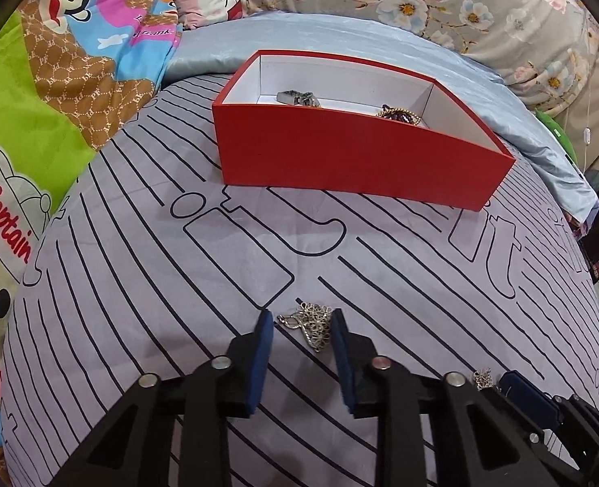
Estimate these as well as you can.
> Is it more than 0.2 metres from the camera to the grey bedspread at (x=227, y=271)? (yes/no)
no
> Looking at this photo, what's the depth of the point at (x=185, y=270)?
approximately 0.136 metres
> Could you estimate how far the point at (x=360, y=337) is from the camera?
approximately 0.094 metres
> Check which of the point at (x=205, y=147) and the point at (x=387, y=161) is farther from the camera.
the point at (x=205, y=147)
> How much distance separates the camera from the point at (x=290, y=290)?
approximately 0.136 metres
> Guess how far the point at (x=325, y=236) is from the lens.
approximately 0.158 metres
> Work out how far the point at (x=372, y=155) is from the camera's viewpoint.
approximately 0.151 metres
